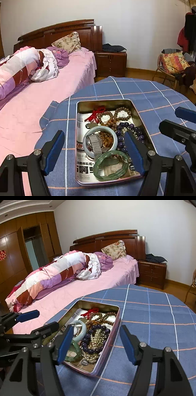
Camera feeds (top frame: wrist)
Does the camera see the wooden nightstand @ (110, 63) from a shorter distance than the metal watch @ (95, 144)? nope
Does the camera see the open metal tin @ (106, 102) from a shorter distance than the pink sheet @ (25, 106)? yep
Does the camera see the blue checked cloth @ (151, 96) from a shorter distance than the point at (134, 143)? nope
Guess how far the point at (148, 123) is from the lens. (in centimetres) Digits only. 27.0
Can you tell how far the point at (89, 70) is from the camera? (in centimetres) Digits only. 121.2
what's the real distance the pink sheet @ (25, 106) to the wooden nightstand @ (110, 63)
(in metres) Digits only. 1.453
